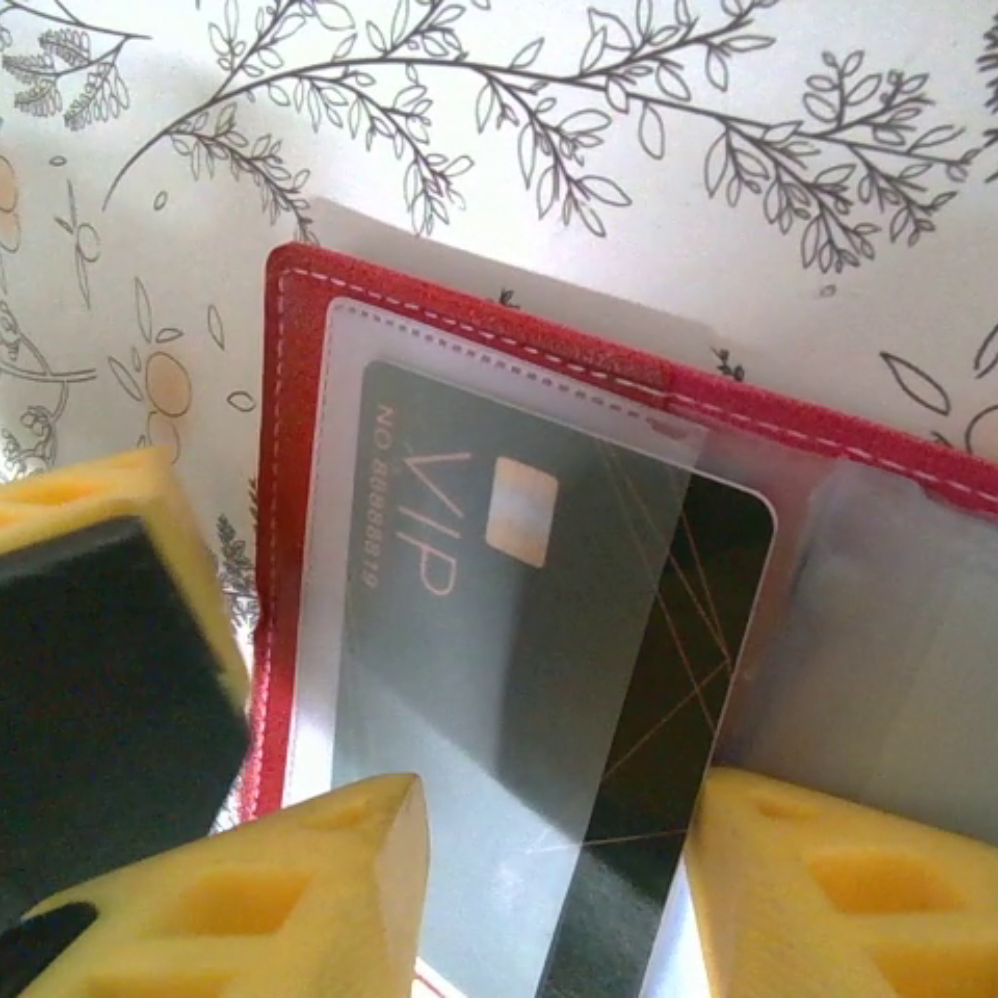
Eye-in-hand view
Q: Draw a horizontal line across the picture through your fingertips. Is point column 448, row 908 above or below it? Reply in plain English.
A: In the picture, point column 448, row 908 is below the fingertips.
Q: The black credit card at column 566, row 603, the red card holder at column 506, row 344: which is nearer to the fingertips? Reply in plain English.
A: The black credit card is nearest.
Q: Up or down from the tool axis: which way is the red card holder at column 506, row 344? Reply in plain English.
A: It's up in the gripper's frame.
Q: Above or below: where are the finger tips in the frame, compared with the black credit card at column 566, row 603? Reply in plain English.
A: The finger tips appear below the black credit card at column 566, row 603 in the frame.
